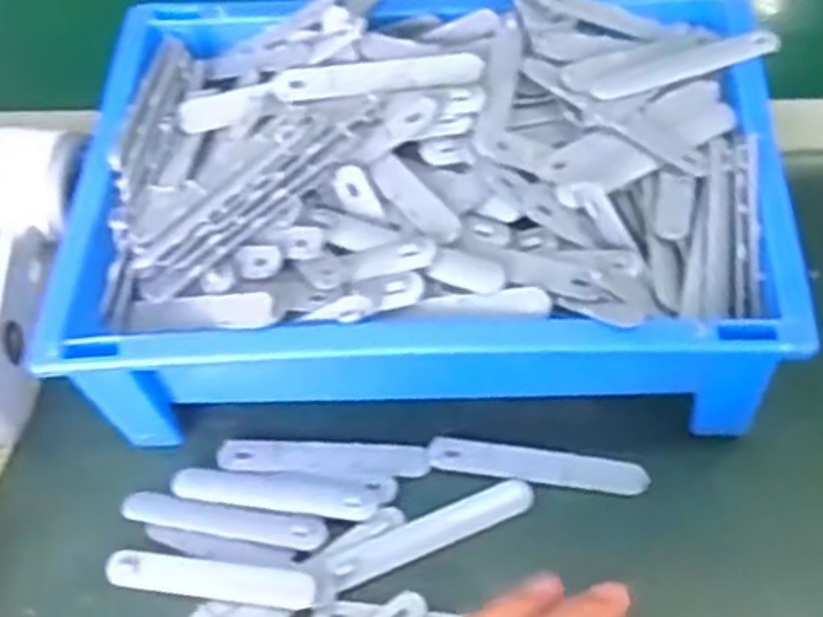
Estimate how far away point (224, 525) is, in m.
0.44
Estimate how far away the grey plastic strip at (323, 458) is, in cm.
45.5
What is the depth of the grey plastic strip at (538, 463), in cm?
44.7
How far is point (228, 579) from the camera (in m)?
0.42
